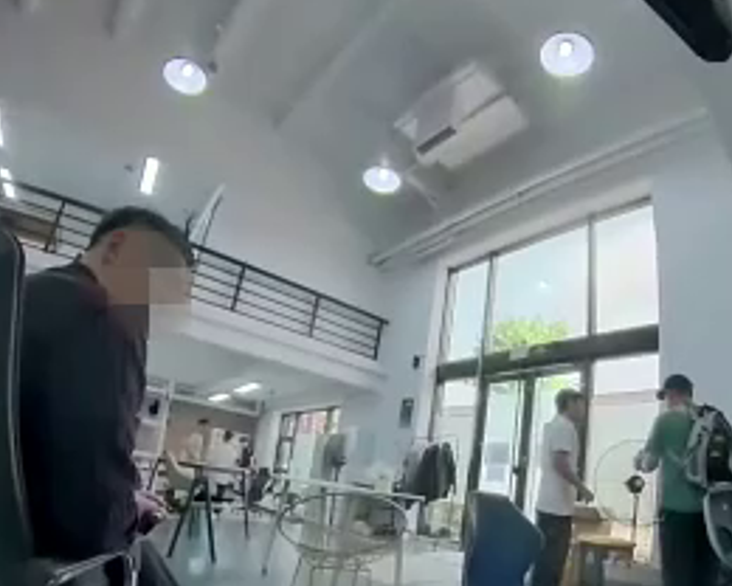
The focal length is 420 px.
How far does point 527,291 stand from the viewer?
5.826 metres

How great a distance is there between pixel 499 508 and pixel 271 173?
21.407ft

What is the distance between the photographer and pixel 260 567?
2978mm

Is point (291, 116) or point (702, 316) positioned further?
point (291, 116)

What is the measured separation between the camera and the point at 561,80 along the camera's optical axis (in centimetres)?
504.6

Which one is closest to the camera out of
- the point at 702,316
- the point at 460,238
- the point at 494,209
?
the point at 702,316

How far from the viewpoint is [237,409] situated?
6.486m

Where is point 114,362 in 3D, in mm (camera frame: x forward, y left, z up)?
(556, 345, -77)

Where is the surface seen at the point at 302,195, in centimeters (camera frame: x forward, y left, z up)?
(729.8, 103.2, 159.4)

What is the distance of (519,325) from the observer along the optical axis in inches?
223.73

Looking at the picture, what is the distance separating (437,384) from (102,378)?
6242 millimetres

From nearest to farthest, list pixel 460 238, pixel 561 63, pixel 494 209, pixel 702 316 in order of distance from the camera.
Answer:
pixel 702 316
pixel 561 63
pixel 494 209
pixel 460 238

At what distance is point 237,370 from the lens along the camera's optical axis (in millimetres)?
6587

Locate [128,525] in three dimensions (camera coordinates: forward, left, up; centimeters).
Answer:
(52.4, 35.6, -30.6)

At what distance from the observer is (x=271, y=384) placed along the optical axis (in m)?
6.869

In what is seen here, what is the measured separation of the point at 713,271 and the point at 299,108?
581.2 centimetres

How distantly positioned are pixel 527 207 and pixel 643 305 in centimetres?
224.8

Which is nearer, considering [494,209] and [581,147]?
[581,147]

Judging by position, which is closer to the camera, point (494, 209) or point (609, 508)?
point (609, 508)

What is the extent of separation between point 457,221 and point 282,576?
5245mm

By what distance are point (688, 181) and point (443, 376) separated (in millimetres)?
4228

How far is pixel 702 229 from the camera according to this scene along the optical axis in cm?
375.6

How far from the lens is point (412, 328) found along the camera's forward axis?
23.067 feet
